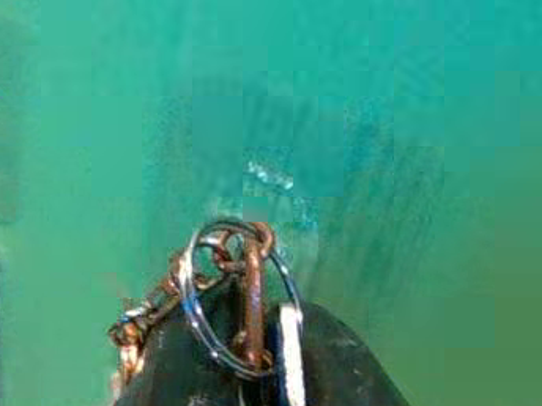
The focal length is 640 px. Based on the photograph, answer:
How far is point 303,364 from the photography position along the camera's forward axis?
7.9cm

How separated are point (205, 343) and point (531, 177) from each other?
0.052 m

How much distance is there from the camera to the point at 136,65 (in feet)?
0.406

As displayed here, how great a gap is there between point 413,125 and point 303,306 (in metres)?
0.033

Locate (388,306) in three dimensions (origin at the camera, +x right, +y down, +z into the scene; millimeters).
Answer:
(20, 18, 110)

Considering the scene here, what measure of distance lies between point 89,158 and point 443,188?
0.074 m

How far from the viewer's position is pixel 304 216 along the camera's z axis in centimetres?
11.5

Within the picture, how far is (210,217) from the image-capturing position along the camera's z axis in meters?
0.125

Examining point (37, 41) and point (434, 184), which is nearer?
point (434, 184)

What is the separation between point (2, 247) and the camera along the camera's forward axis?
0.521ft

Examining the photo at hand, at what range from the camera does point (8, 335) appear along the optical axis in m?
0.168

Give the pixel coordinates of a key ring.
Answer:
(224, 298)

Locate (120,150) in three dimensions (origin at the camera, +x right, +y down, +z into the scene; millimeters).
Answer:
(-31, -11, 131)

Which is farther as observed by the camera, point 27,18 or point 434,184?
point 27,18

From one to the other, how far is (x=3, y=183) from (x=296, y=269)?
8.0 centimetres

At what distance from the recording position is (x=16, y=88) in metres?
0.141

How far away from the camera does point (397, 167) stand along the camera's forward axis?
10.5 cm

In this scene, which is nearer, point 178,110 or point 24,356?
point 178,110
